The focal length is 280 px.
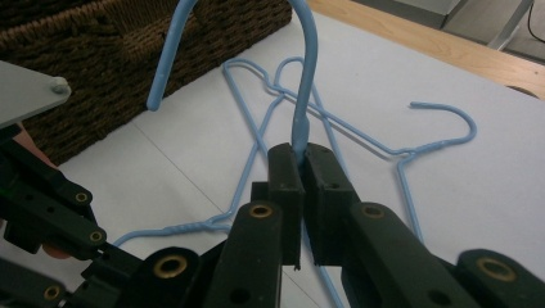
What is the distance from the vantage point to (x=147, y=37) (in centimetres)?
25.7

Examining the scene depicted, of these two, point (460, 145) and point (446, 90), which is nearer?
point (460, 145)

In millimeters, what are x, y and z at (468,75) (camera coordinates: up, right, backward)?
(87, 218, -307)

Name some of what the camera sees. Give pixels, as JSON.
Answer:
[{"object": "hanger", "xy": [306, 82]}]

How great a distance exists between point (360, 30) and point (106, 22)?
11.71 inches

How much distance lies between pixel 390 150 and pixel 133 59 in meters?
0.248

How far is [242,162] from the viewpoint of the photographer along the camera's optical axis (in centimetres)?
25.4

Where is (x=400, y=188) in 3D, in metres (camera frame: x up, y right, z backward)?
(-0.029, 0.106, -0.231)

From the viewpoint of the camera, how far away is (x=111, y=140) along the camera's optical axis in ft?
0.913

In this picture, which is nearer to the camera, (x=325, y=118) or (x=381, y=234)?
(x=381, y=234)

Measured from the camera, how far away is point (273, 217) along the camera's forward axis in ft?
0.225

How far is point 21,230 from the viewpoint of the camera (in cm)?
13.4

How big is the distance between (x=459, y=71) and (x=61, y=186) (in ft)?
1.237

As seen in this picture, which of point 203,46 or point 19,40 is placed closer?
point 19,40

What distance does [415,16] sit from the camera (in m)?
1.480

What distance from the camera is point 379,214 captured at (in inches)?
2.77

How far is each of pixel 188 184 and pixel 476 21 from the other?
1.891 m

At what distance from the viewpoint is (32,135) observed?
234mm
